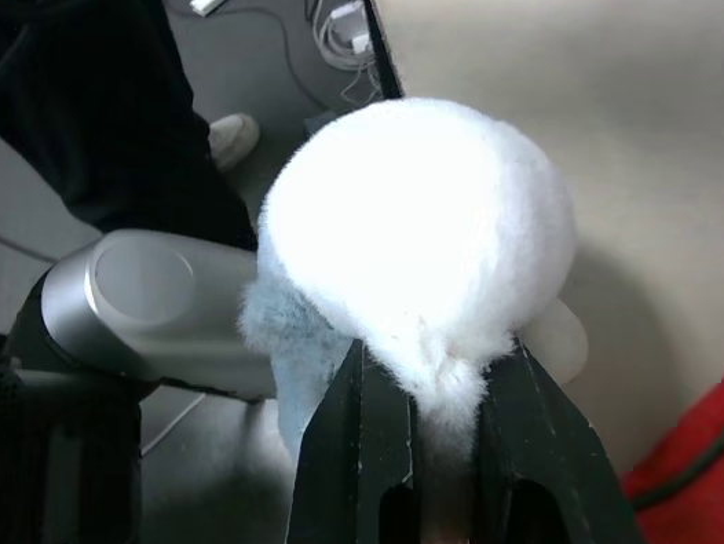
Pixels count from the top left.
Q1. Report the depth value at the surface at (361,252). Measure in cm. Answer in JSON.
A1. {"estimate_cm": 7.8}

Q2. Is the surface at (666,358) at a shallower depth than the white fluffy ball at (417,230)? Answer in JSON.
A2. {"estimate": false}

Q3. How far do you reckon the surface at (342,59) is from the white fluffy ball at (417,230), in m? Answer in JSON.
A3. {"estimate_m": 1.196}

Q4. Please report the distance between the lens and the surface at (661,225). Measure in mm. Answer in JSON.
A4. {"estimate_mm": 140}

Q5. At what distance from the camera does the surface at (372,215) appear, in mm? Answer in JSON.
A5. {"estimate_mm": 78}

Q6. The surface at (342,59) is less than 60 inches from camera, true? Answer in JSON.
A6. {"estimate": true}

